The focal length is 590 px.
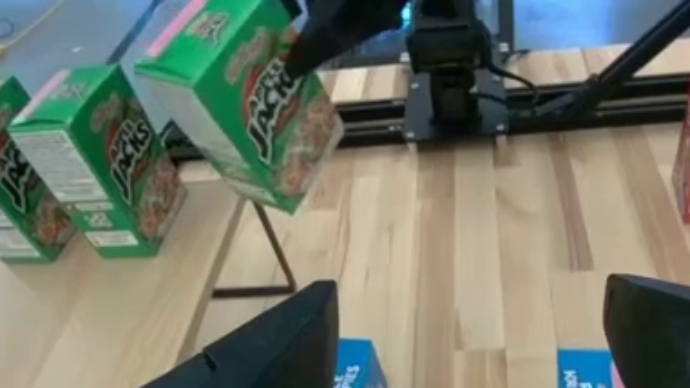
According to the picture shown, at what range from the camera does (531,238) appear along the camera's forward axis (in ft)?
1.873

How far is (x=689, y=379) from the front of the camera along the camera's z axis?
71 millimetres

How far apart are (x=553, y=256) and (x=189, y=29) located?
15.61 inches

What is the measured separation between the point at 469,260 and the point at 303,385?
0.502m

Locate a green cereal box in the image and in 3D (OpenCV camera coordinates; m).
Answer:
(238,87), at (-0.053, -0.053, 0.305)

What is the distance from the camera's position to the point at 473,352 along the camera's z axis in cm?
49.2

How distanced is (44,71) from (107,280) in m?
3.056

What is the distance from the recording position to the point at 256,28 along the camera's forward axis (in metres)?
0.306

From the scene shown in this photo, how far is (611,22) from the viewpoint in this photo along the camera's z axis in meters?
2.471

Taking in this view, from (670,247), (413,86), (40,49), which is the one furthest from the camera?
(40,49)

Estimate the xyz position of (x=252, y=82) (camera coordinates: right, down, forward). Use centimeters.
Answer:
(-4.6, -5.7, 31.1)

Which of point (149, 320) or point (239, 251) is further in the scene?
point (239, 251)

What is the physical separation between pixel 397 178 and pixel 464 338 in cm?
23.3

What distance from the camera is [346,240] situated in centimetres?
62.7

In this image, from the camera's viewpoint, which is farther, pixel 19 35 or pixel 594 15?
pixel 19 35

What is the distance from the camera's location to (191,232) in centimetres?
45.6

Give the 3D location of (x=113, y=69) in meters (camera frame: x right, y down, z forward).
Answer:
(-0.152, -0.082, 0.409)

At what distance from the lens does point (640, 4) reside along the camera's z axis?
2529mm
